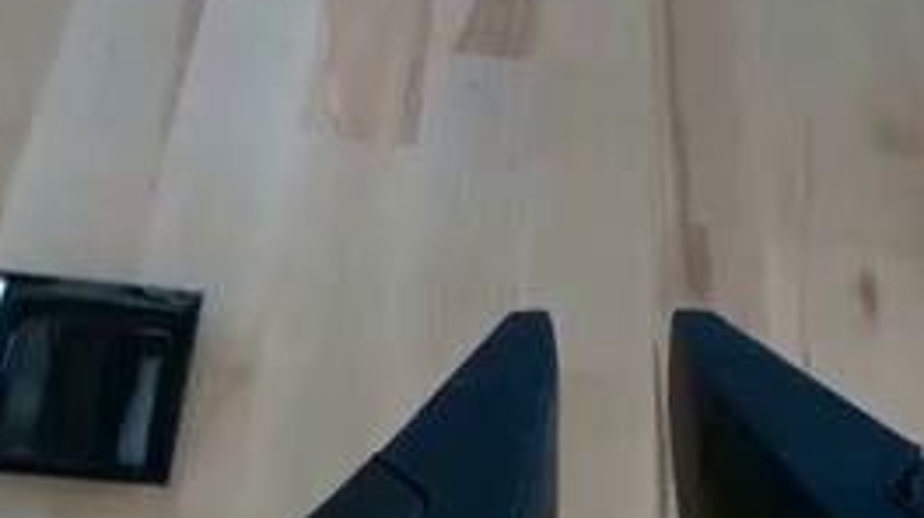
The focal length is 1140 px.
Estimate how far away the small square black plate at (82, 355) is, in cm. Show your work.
Actual size: about 6.0 cm
Edges: (61, 475), (81, 280)
Size in the image = sqrt((81 - 61)^2 + (475 - 280)^2) = 196 px
Distance from the camera = focal length * actual size / size in the image = 1140 * 6.0 / 196 = 34.9 cm
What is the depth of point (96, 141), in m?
0.394
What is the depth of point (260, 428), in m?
0.350
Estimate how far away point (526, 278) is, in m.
0.398
